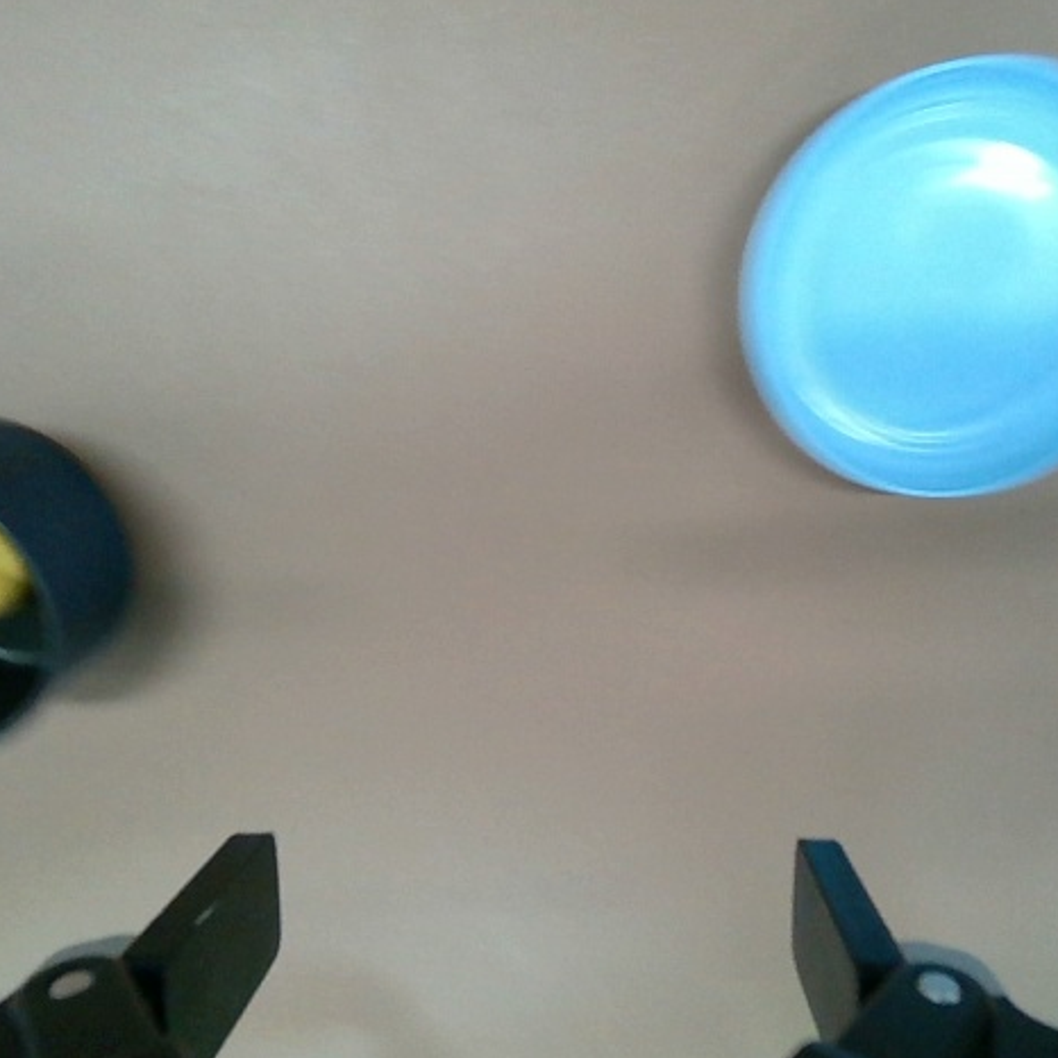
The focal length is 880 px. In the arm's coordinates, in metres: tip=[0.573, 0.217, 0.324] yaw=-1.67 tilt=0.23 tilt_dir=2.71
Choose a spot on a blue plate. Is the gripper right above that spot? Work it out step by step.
Blue plate: at (972, 253)
Where the gripper would land: (621, 450)
Offset right in the picture: about 0.171 m
Offset up in the picture: about 0.099 m
Picture right, in the arm's axes = (cos(yaw), sin(yaw)) = (cos(-1.67), sin(-1.67)) = (-0.099, -0.995)
Picture up, in the arm's axes = (-sin(yaw), cos(yaw)) = (0.995, -0.099)
Move = offset right * picture right + offset up * picture up = 0.171 * (-0.099, -0.995) + 0.099 * (0.995, -0.099) = (0.082, -0.180) m
New position = tip + move = (0.573, 0.217) + (0.082, -0.180) = (0.655, 0.037) m
Distance to move = sqrt(0.082^2 + (-0.180)^2) = 0.198 m
Lined up (within 0.02 m)? 0.198 >= 0.02, so no
